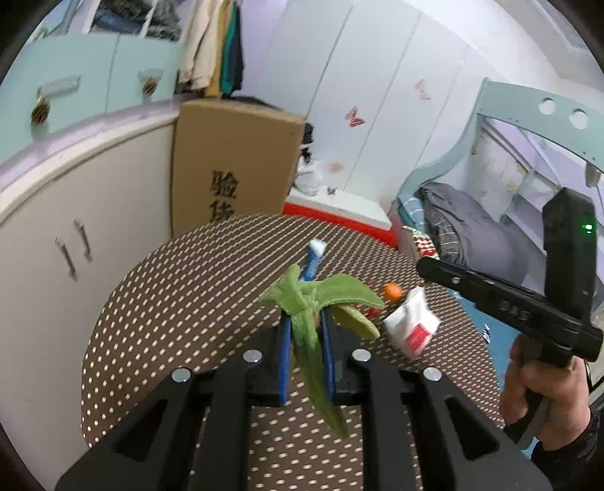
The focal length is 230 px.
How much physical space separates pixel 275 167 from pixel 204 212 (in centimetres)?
33.6

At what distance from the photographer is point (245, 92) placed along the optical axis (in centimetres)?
109.0

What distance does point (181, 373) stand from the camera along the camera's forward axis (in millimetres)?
63

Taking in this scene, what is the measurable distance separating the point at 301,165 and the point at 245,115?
627mm

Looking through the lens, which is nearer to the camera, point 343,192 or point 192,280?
point 192,280

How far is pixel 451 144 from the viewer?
1264 millimetres

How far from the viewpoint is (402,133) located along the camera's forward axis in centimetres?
126.7

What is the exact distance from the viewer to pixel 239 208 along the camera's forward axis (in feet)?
2.76

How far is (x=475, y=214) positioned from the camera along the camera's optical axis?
1222 mm

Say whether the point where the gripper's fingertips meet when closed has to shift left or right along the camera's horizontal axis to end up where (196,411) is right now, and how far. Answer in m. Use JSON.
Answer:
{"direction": "left", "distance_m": 0.034}

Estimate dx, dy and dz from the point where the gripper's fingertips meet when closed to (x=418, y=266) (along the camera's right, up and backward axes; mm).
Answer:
(100, 23, -54)

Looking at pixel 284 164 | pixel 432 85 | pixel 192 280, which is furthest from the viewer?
pixel 432 85

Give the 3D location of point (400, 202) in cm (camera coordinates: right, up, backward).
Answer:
(67.9, 34.7, -150.2)

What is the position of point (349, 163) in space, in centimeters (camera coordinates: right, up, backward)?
(30.0, 58.2, -142.6)

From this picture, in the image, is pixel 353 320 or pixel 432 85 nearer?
pixel 353 320

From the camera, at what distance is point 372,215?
4.464ft

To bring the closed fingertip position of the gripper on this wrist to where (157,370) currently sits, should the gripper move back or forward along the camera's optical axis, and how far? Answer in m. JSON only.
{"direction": "forward", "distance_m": 0.030}

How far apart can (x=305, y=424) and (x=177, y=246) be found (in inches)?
10.51

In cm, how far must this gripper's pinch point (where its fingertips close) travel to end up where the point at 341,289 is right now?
2.7

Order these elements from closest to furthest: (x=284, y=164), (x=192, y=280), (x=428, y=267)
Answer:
(x=428, y=267) < (x=192, y=280) < (x=284, y=164)

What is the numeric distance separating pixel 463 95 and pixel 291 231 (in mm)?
1639

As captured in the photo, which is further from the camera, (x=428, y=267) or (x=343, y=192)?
(x=343, y=192)

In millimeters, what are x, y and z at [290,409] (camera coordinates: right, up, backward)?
(-12, -142, -175)

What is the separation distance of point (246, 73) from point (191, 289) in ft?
4.34

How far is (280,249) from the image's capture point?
1.142ft

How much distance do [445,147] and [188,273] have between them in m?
1.71

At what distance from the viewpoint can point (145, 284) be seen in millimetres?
223
